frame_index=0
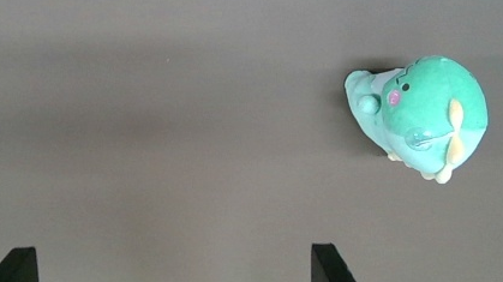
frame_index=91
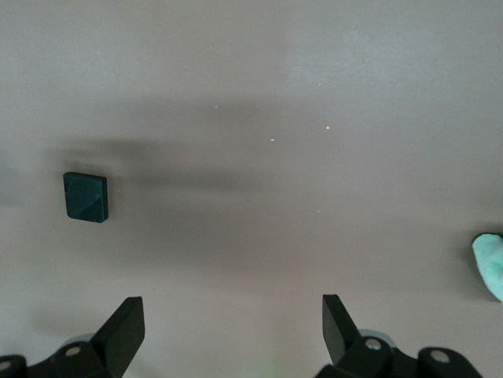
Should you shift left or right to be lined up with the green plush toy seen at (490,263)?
right

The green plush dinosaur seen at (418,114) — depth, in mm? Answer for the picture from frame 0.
468 millimeters

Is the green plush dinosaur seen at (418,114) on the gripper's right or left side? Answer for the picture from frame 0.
right

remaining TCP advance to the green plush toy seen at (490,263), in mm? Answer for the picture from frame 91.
253 millimeters

